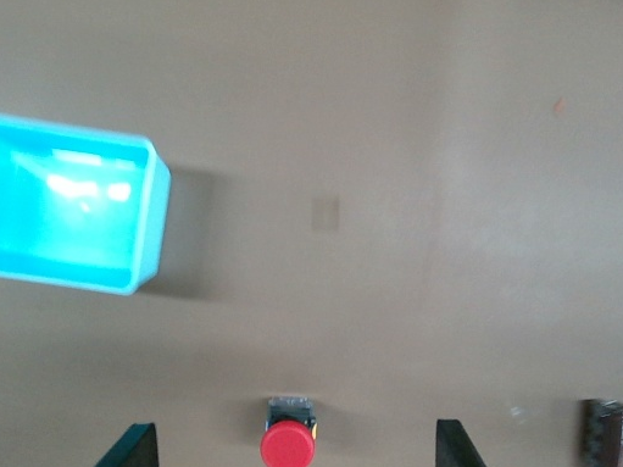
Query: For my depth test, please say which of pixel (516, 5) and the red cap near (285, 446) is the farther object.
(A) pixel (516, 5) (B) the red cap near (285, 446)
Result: (A)
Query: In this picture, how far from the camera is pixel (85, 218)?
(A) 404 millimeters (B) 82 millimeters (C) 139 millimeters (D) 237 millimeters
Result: (A)
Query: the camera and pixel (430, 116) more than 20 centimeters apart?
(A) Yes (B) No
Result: (A)
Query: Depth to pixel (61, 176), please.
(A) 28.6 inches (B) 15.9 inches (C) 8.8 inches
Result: (B)
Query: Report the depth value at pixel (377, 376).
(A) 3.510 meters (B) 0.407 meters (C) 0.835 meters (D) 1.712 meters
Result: (B)
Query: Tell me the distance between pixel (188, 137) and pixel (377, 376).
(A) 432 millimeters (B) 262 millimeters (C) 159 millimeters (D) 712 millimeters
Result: (B)
